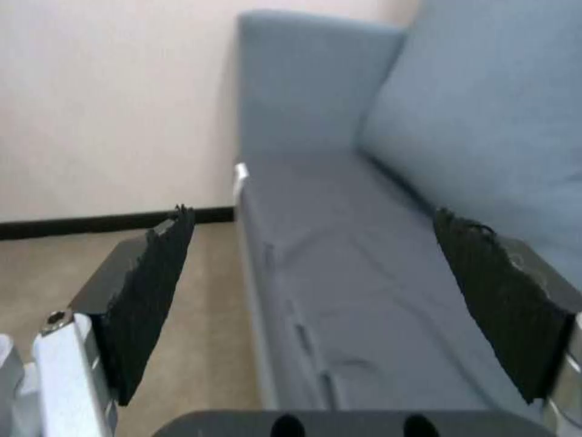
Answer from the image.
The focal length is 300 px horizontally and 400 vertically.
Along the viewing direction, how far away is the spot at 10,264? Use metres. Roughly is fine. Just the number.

0.88

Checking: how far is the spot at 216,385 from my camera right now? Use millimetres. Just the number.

691

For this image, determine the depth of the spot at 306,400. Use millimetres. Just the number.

328

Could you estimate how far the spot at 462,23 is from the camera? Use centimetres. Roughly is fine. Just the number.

68

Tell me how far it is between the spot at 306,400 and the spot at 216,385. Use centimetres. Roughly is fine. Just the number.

44

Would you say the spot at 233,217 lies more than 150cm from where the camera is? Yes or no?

No.

